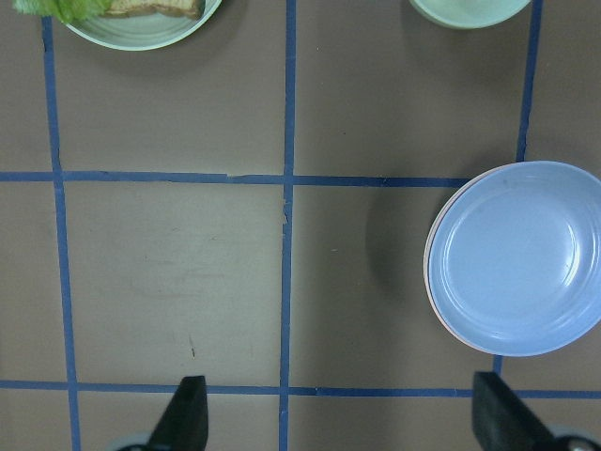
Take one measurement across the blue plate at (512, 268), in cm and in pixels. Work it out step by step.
Physical size ≈ 20.3 cm
Edge pixels: (512, 164), (512, 355)
Size in pixels = 355 − 164 = 191 px
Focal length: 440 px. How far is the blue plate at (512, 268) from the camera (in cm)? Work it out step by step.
Depth = focal length × physical size ÷ size in pixels = 440 × 20.3 ÷ 191 = 46.8 cm
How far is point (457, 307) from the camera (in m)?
0.471
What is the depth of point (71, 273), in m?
0.475
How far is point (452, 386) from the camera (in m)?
0.501
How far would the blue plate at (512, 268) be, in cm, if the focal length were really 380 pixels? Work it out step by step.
Depth = focal length × physical size ÷ size in pixels = 380 × 20.3 ÷ 191 = 40.4 cm
